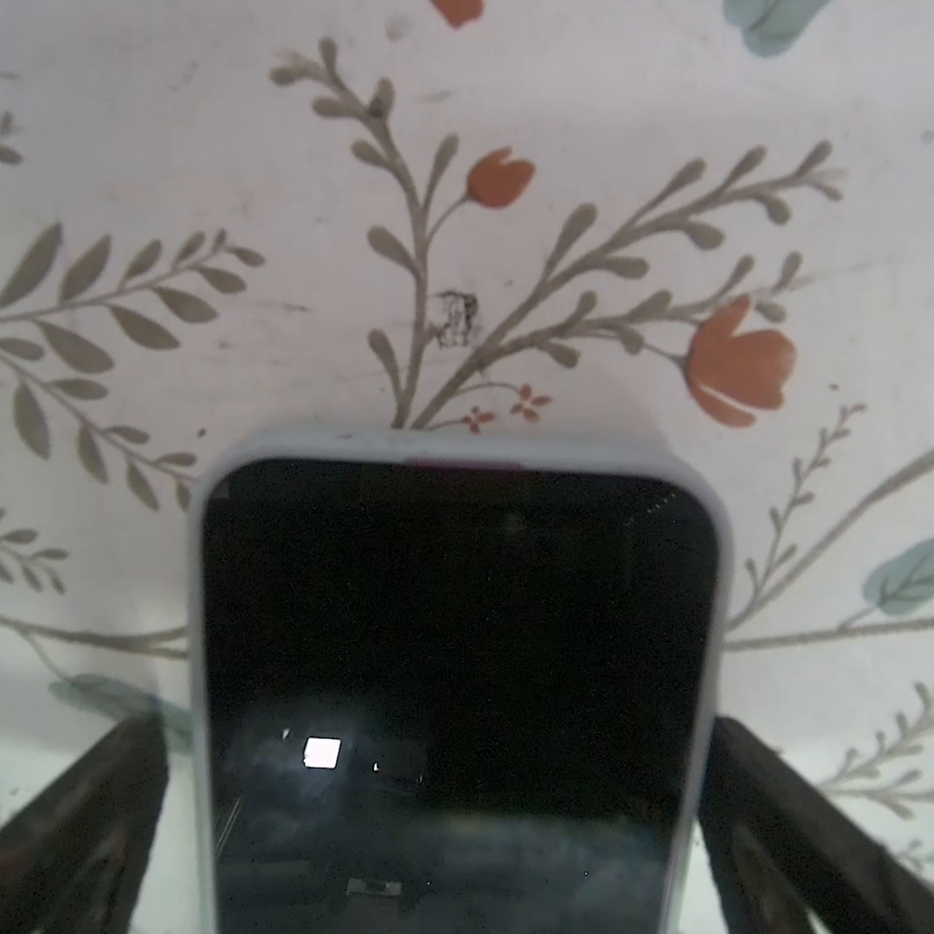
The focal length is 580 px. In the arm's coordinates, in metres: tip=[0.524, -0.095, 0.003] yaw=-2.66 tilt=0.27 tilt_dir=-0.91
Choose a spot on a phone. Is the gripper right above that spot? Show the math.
Phone: pixel (461, 602)
Where the gripper would land: (421, 755)
Offset right in the picture ≈ 0.006 m
Offset up in the picture ≈ 0.027 m
Picture right, in the arm's axes = (cos(yaw), sin(yaw)) = (cos(-2.66), sin(-2.66)) = (-0.886, -0.463)
Picture up, in the arm's axes = (-sin(yaw), cos(yaw)) = (0.463, -0.886)
Move = offset right * picture right + offset up * picture up = 0.006 * (-0.886, -0.463) + 0.027 * (0.463, -0.886) = (0.007, -0.027) m
Goal = tip + move = (0.524, -0.095) + (0.007, -0.027) = (0.531, -0.122) m
Length of the move = sqrt(0.007^2 + (-0.027)^2) = 0.028 m
Lined up (within 0.02 m)? 0.028 >= 0.02, so no
